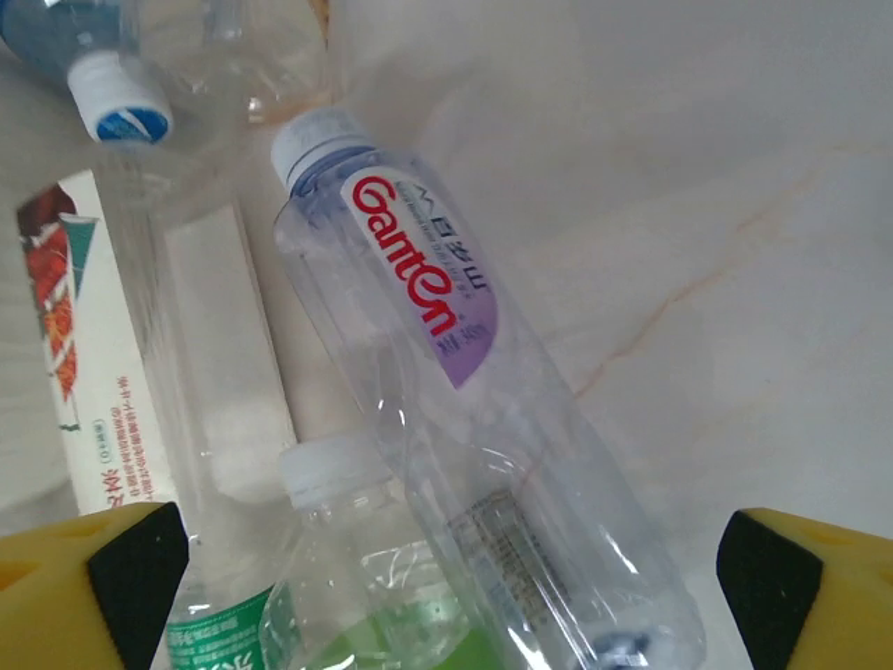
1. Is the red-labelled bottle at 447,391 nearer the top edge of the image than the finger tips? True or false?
true
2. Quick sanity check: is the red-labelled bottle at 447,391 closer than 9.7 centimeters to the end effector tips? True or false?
true
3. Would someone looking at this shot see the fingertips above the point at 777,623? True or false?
true
